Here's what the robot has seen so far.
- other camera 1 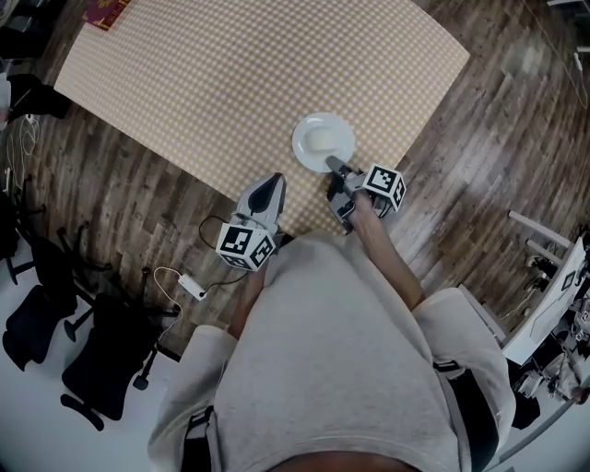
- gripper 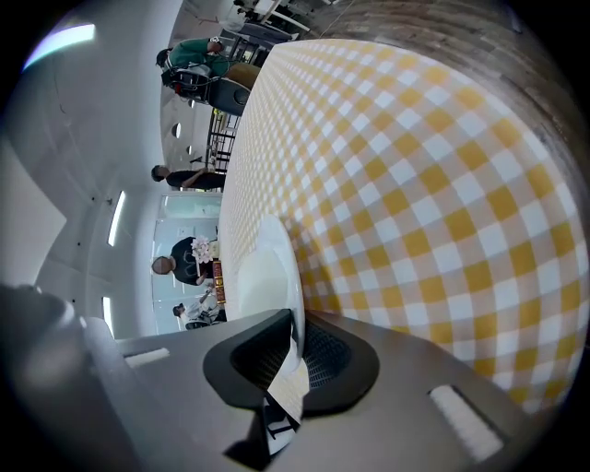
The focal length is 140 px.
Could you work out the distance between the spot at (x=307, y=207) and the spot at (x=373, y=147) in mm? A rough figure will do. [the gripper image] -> 64 millimetres.
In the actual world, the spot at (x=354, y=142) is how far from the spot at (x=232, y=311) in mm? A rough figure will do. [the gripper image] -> 739 millimetres.
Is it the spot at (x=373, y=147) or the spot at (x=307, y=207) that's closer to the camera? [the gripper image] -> The spot at (x=373, y=147).
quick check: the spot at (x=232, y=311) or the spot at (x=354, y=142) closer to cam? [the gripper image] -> The spot at (x=354, y=142).
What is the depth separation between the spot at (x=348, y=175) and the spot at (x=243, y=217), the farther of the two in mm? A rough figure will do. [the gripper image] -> 221 millimetres.
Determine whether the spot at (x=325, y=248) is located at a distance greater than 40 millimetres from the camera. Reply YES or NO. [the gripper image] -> YES.
